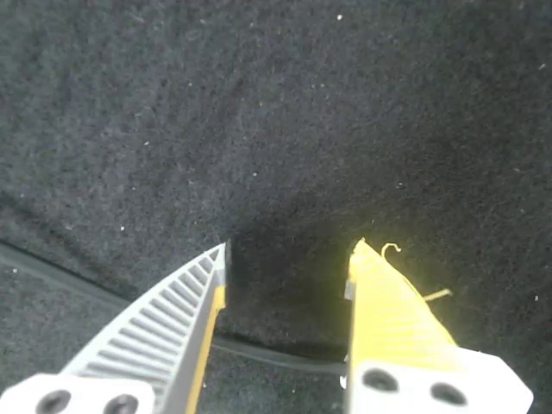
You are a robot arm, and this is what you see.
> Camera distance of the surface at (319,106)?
It's about 4.5 inches away.
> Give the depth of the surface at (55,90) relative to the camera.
The camera is 4.3 inches from the surface at (55,90).
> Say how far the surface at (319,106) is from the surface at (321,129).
0.3 inches or so.
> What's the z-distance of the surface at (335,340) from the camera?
Its depth is about 5.3 inches.
